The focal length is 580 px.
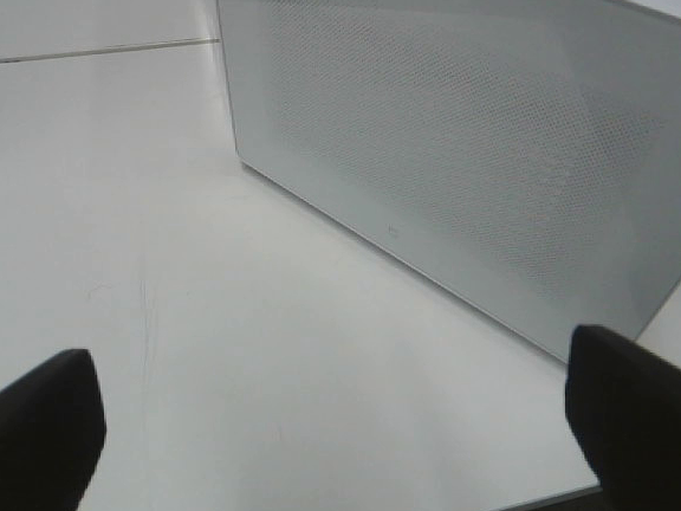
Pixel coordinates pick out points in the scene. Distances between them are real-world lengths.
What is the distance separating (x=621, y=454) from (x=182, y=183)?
1.565 feet

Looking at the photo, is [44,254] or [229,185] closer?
[44,254]

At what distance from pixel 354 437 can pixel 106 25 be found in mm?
596

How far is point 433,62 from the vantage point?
1.046ft

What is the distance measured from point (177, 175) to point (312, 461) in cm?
29.5

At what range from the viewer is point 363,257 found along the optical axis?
477mm

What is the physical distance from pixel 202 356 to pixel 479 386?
0.632 feet

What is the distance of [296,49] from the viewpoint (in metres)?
0.388

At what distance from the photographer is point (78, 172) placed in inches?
21.05

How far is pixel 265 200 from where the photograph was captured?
1.702ft

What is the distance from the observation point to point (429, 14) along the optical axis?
0.302 meters

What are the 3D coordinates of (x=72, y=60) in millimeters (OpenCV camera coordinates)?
(-303, -220, 656)

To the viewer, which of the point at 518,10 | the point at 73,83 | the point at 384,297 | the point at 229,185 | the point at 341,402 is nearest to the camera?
the point at 518,10

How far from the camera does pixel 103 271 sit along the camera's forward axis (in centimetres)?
46.0

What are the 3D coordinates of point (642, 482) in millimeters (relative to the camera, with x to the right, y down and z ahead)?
(50, 37, 99)

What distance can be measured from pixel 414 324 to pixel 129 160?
1.021ft

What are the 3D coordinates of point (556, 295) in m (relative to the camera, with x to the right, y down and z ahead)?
(0.135, 0.025, 0.368)

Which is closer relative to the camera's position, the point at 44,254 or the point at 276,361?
the point at 276,361

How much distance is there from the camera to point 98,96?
0.613 metres

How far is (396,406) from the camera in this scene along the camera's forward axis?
0.392m

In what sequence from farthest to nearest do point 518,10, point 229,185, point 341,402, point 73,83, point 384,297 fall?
point 73,83
point 229,185
point 384,297
point 341,402
point 518,10

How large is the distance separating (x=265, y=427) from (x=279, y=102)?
0.234 meters

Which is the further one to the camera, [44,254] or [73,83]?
[73,83]
